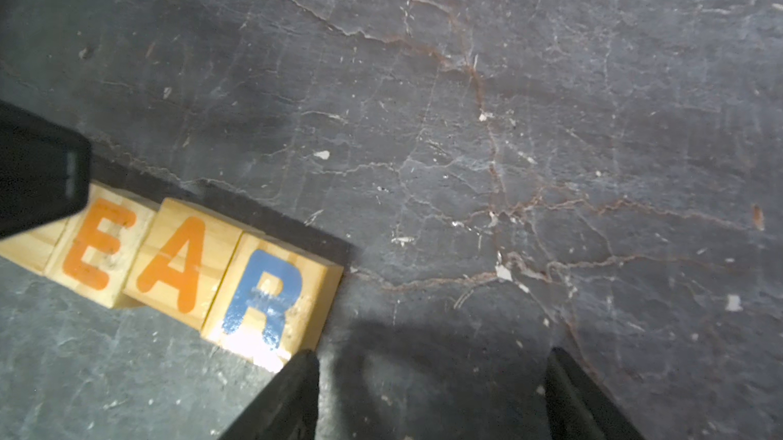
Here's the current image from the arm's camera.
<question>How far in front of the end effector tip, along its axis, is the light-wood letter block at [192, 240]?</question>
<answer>2.4 cm forward.</answer>
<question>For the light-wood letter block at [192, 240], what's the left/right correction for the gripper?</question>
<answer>Estimate: 7.5 cm to the left.</answer>
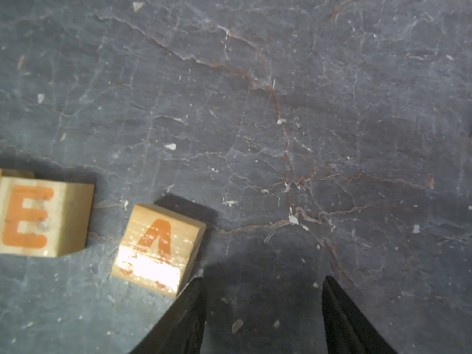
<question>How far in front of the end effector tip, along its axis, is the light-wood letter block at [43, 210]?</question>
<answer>0.8 cm forward.</answer>
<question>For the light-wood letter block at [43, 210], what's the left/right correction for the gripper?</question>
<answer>Estimate: 9.5 cm to the left.</answer>
